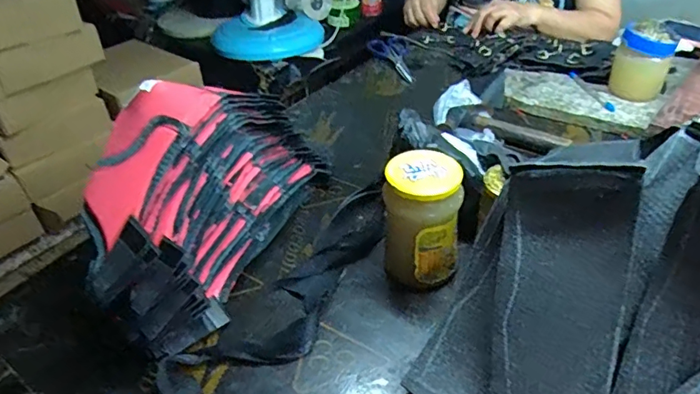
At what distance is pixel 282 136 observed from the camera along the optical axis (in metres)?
0.620

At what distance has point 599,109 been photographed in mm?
753

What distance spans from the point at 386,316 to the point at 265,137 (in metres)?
0.246

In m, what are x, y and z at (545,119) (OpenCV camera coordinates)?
(0.304, -0.121, 0.772)

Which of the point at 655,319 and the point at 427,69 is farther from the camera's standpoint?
the point at 427,69

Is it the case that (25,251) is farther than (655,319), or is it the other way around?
(25,251)

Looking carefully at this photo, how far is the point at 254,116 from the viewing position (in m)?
0.557

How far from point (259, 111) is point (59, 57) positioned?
607mm

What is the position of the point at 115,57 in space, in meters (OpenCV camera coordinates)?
(-0.477, -0.283, 1.015)

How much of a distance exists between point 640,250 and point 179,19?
133.1 cm

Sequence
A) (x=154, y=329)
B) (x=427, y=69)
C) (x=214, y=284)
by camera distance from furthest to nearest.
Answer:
(x=427, y=69), (x=214, y=284), (x=154, y=329)

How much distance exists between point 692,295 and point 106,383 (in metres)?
0.495

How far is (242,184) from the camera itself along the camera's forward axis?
1.741 ft

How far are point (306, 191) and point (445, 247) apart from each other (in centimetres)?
22.3

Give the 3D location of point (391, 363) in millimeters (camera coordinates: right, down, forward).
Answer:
(39, 157, 471)

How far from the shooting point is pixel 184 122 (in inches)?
17.96

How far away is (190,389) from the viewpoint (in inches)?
17.62

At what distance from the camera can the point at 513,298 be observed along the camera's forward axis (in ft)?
1.302

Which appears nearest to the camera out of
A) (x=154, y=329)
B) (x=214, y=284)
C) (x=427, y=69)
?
(x=154, y=329)

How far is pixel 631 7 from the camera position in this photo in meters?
1.328

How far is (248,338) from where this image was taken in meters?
0.499

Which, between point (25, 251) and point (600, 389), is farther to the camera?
point (25, 251)

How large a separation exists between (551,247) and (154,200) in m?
0.341
